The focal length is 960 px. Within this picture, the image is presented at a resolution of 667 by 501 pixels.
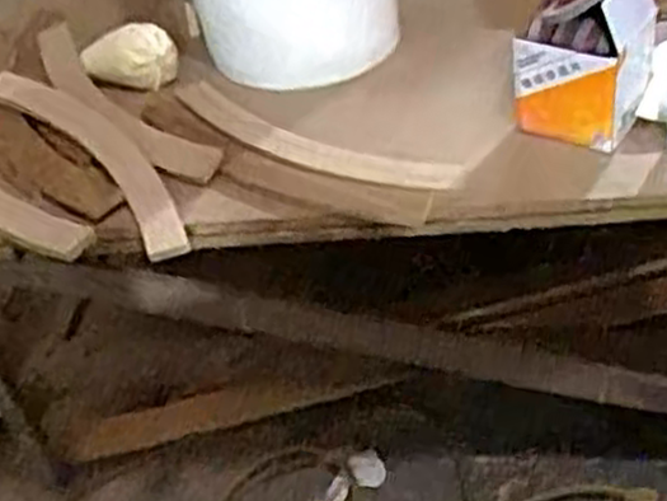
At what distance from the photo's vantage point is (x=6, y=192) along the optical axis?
1242 mm

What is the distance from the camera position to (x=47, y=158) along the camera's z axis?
128.5 centimetres

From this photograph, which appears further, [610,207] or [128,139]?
[128,139]

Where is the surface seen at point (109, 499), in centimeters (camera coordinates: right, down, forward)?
(-38.1, 43.4, 173.3)

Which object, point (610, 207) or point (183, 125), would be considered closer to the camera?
point (610, 207)

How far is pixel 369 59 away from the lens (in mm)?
1342

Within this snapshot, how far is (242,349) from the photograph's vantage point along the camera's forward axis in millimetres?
1687

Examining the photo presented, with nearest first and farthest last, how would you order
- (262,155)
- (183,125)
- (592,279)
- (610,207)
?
(610,207), (262,155), (183,125), (592,279)

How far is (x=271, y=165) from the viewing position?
1.191 metres

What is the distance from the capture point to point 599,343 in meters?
1.665

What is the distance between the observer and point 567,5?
42.92 inches

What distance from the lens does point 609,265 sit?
5.578 ft

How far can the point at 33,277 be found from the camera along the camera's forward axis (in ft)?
4.566

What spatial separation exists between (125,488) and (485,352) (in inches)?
29.71

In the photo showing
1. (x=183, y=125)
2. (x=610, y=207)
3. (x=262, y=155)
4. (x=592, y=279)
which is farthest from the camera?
(x=592, y=279)

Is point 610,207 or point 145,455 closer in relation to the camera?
point 610,207

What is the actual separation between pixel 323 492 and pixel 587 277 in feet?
1.980

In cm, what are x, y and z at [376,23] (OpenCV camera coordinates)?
(6.2, -30.6, 132.4)

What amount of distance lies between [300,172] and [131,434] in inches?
31.08

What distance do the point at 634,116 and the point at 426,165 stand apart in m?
0.265

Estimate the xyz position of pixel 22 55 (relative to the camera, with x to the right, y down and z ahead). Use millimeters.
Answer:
(-448, -285, 1536)

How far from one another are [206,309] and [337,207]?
0.347 meters

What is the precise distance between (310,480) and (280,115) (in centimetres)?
68.8
